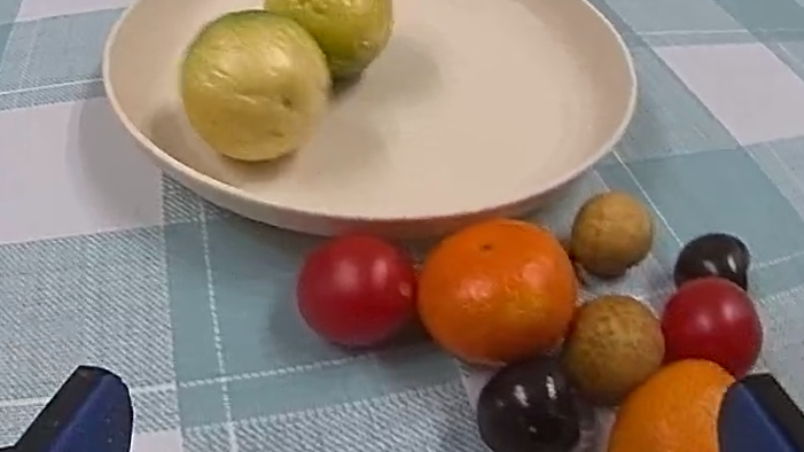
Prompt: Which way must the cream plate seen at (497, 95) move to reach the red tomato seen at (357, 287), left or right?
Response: Left

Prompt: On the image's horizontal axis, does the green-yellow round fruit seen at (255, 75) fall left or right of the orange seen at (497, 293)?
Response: Left

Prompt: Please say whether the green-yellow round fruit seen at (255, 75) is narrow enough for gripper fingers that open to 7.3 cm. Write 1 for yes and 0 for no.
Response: 1

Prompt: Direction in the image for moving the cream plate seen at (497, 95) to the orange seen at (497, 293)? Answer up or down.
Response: Down

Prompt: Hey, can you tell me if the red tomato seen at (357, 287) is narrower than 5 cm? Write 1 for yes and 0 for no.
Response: 1

